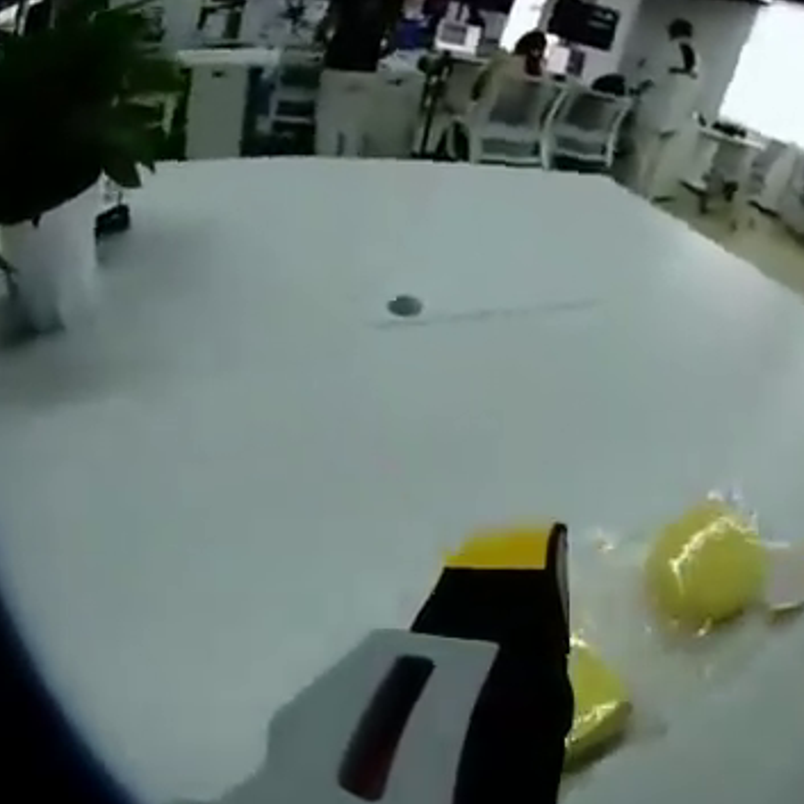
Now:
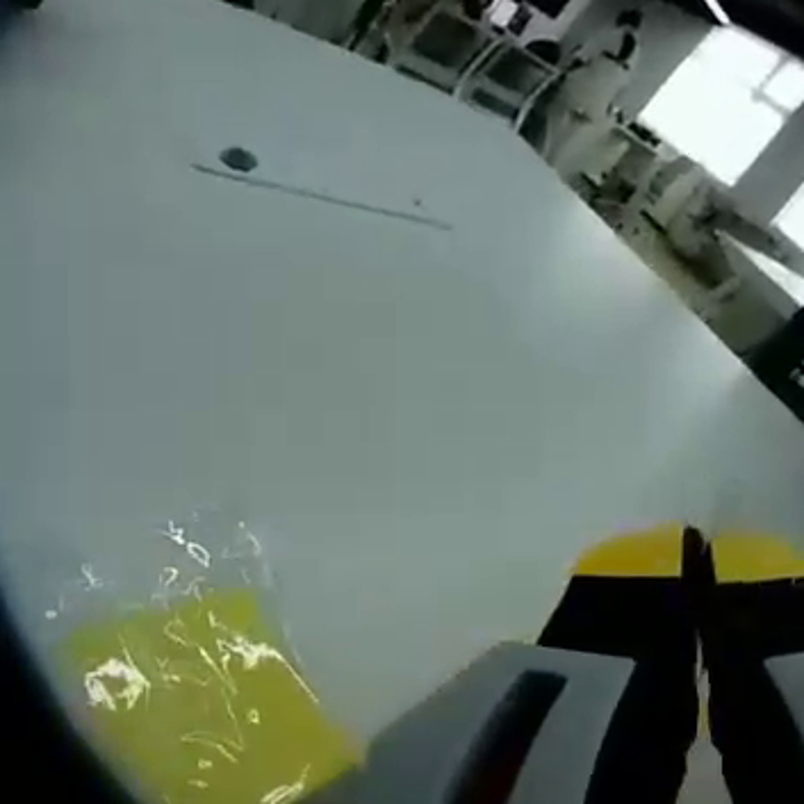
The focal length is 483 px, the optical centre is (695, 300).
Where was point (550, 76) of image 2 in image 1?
[624, 106]
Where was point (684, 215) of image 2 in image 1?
[791, 195]
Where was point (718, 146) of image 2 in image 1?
[803, 122]
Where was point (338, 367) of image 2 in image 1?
[557, 447]
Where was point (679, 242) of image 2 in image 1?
[794, 223]
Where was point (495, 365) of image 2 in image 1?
[670, 410]
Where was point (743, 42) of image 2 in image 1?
[793, 13]
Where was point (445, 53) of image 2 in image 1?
[519, 115]
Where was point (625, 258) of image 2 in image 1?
[748, 276]
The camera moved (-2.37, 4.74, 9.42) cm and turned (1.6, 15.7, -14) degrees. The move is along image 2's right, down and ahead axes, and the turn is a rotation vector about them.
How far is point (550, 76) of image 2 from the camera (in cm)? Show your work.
In image 1: (624, 106)
Lens distortion: too large to triangulate
Estimated depth ≈ 276.0 cm
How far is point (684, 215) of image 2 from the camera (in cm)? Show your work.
In image 1: (791, 195)
Lens distortion: small
Corrected for the turn = (791, 195) rotated by (-1.6, -15.7, 14) degrees = (679, 221)
Parallax in y = 221 - 215 = 6 px, too small to triangulate
Estimated depth ≈ 525.7 cm
